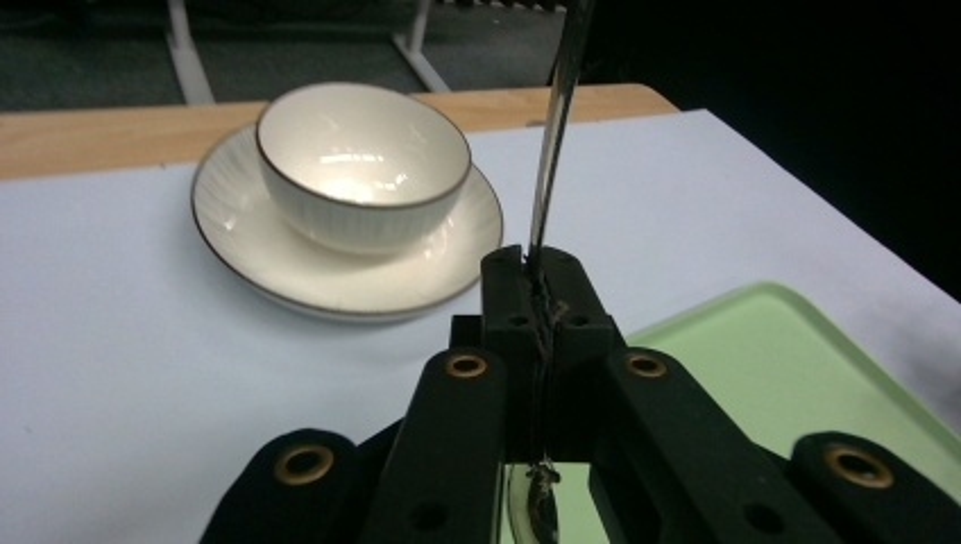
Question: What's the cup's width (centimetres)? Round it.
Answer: 11 centimeters.

